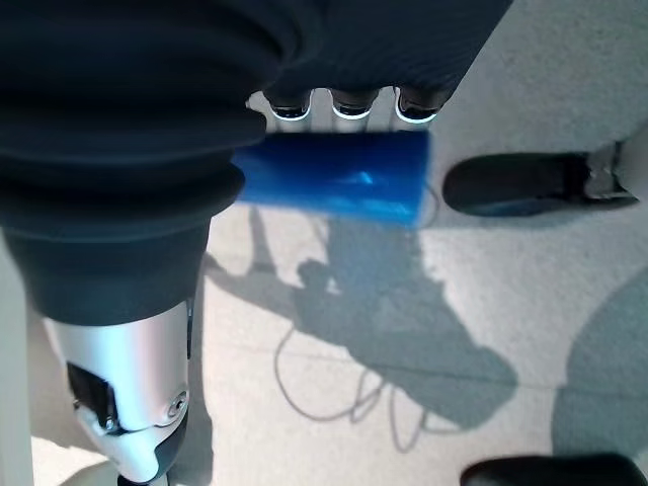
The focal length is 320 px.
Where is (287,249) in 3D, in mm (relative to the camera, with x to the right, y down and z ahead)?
(-31, -13, 460)

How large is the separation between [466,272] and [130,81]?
44.9 centimetres

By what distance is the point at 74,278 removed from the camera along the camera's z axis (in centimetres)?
7.3

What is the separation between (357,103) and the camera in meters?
0.112

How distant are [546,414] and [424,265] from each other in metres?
0.249

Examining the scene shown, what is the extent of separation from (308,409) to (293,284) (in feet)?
0.617

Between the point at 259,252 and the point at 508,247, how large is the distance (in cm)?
33.6

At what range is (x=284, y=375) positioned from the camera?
1.562ft

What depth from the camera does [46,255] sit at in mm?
69

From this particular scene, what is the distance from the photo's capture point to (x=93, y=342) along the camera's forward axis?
8.7cm

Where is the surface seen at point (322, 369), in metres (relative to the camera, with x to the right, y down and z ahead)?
(0.020, 0.161, 0.466)

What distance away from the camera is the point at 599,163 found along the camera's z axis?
0.316 m

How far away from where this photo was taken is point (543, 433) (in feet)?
1.386

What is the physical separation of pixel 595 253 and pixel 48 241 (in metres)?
0.527

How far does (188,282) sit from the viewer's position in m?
0.106

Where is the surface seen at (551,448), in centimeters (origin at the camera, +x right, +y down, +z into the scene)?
(32.2, 25.1, 42.1)

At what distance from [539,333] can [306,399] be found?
12.88 inches

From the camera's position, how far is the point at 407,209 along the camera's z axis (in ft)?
0.428
